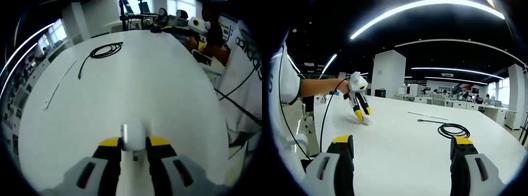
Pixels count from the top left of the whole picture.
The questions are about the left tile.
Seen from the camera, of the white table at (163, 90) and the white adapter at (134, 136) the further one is the white table.
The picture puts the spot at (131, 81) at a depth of 21.6 centimetres.
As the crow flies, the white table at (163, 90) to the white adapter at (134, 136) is 13.0 centimetres.
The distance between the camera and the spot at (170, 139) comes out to 12.8 centimetres.
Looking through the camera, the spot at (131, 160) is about 11.7 centimetres away.
